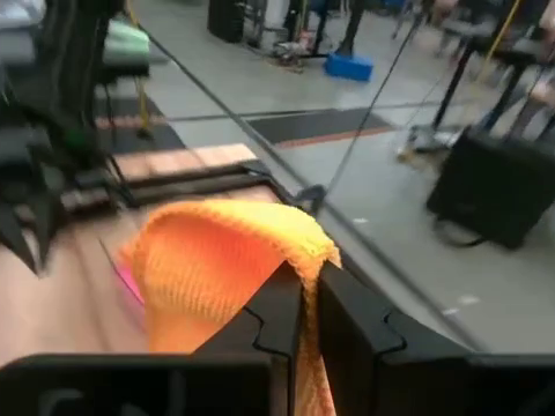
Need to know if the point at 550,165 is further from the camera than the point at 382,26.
nope
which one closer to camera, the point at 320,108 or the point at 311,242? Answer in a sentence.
Of the two, the point at 320,108 and the point at 311,242, the one nearest the camera is the point at 311,242.
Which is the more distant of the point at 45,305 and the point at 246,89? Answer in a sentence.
Given the point at 45,305 and the point at 246,89, the farther one from the lens is the point at 246,89.
